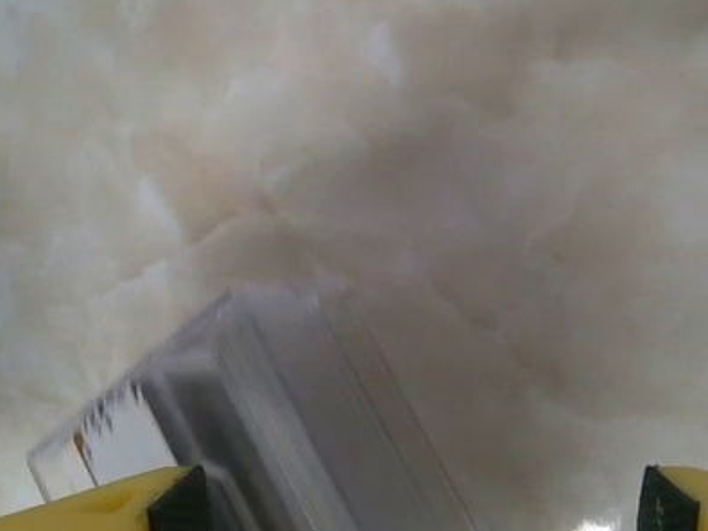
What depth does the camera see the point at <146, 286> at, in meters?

About 0.222 m from the camera.

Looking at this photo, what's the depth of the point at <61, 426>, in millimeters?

That's 251 mm.

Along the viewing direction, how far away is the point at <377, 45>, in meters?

It's 0.172 m away.

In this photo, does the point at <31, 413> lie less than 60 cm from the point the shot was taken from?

yes

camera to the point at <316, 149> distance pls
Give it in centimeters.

About 18.5 cm.

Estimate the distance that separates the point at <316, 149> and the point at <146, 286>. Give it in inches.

That's roughly 2.9 in.

